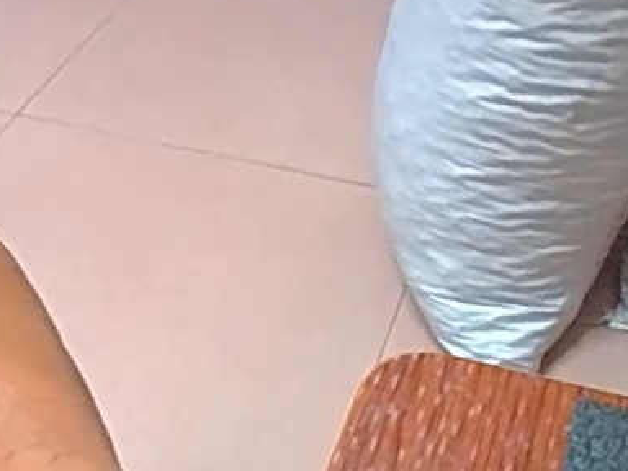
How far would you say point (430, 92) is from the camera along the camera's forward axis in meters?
0.86

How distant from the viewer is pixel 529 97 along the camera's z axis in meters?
0.80

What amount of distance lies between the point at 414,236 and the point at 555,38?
0.26 m

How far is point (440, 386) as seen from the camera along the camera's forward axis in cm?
33.0

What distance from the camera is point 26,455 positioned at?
24.9 centimetres

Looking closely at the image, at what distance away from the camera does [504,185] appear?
2.811 feet

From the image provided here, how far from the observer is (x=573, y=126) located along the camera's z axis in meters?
0.81

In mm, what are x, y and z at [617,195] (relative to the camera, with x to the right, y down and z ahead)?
(297, -39, 879)

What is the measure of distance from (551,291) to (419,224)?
0.506 ft

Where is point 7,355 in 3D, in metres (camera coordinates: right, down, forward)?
(-0.089, 0.036, 0.289)

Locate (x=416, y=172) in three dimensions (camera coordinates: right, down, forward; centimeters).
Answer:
(10.0, -6.0, 88.6)

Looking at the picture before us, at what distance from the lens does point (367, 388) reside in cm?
33.1

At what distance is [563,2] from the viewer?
2.431 ft

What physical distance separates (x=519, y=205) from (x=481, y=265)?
81 millimetres

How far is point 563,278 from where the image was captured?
926mm
